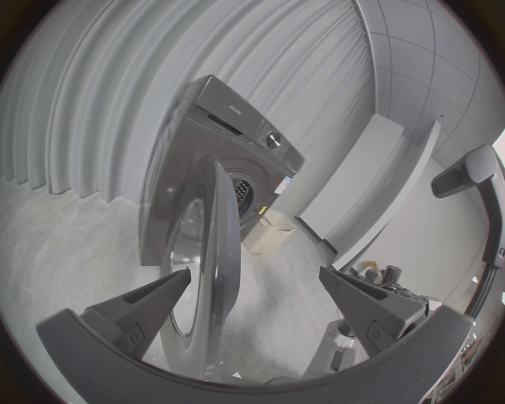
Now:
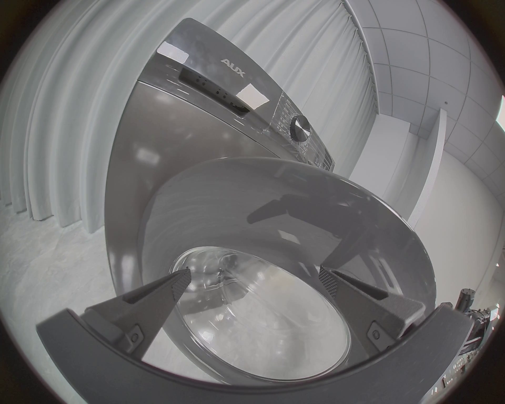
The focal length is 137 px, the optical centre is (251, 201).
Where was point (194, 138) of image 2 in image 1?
[212, 147]
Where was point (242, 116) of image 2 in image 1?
[238, 136]
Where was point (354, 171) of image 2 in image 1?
[342, 163]
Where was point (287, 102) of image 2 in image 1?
[266, 125]
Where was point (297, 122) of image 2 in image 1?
[271, 136]
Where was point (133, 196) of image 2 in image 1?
[177, 175]
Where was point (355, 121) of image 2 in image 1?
[347, 119]
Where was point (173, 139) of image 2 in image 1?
[202, 147]
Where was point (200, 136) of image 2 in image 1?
[215, 146]
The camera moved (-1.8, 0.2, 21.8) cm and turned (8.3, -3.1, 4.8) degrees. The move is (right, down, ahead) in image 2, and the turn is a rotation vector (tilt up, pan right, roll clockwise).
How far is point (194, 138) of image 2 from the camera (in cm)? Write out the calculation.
Match in image 1: (212, 147)
Lens distortion: too large to triangulate
Depth by eye ≈ 18.6 cm
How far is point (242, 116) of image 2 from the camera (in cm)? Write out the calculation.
Match in image 1: (238, 136)
Lens distortion: too large to triangulate
Depth by eye ≈ 20.4 cm
